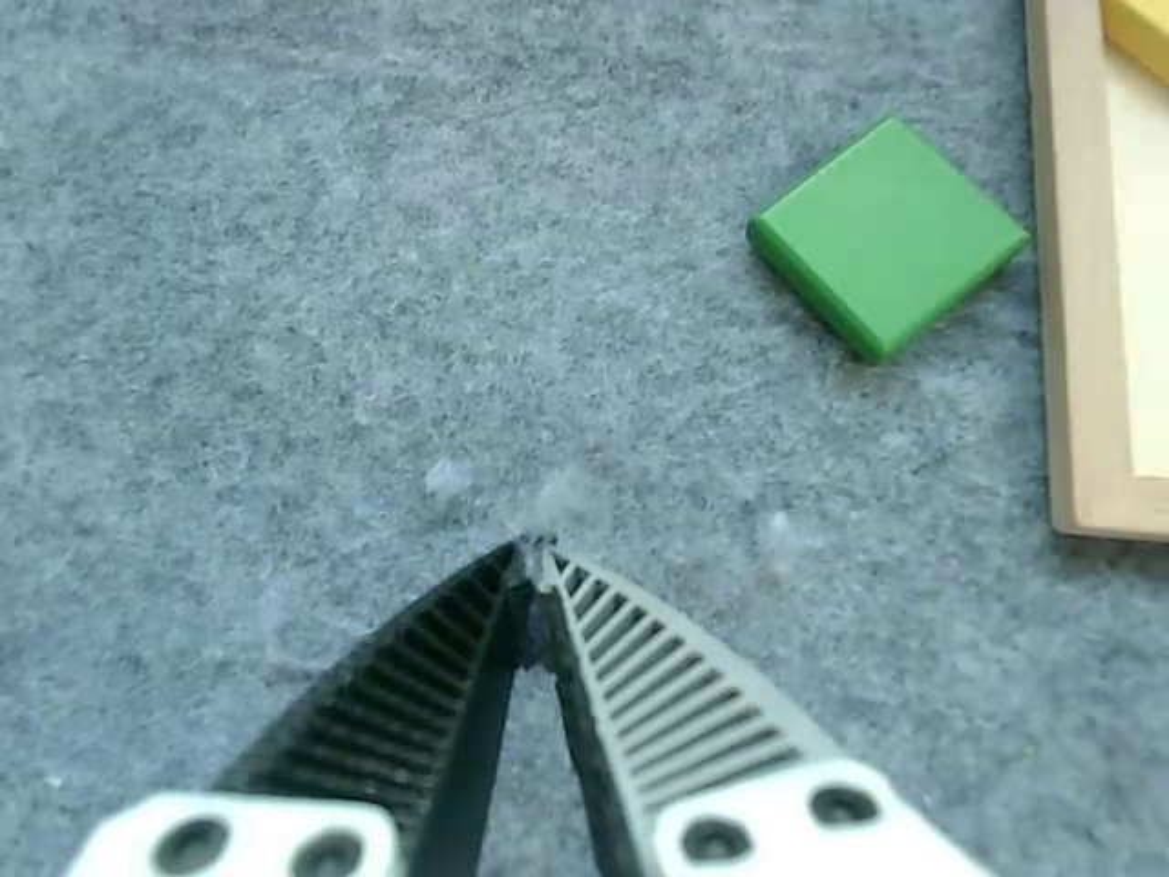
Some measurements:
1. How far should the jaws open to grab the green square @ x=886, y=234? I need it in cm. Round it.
Looks like 4cm.
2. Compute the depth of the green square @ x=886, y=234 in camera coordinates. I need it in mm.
Around 147mm.
